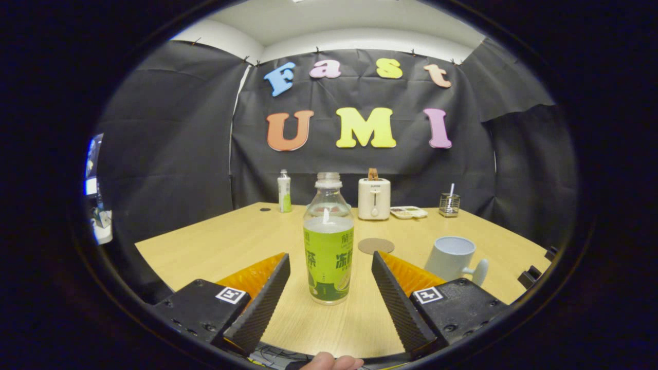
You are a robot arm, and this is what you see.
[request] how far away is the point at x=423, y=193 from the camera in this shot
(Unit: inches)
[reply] 32.6 inches
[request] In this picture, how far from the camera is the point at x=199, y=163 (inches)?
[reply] 24.8 inches
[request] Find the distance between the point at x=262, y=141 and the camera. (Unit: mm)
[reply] 890 millimeters
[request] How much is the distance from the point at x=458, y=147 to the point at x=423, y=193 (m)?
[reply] 0.424 meters
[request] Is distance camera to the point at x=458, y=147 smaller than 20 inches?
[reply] no
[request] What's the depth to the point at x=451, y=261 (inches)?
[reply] 6.1 inches
